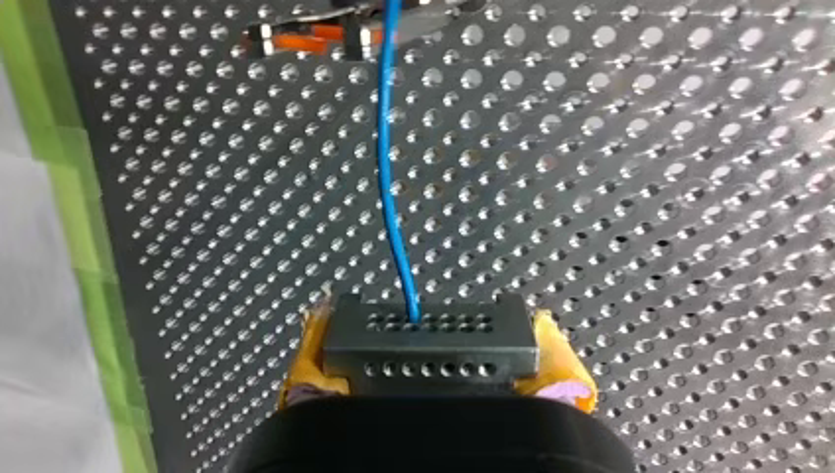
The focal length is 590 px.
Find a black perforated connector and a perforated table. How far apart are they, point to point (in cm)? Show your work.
Black perforated connector: at (430, 328), depth ≈ 11.7 cm
Perforated table: at (639, 198), depth ≈ 29.4 cm
Offset across the image ≈ 11.4 cm
Depth offset = 29.4 − 11.7 = 17.7 cm
Straight-line distance = √(offset across the image² + depth offset²) = √(11.4² + 17.7²) = 21.1 cm
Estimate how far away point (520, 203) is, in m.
0.313
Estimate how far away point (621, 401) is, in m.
0.350
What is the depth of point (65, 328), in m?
0.481
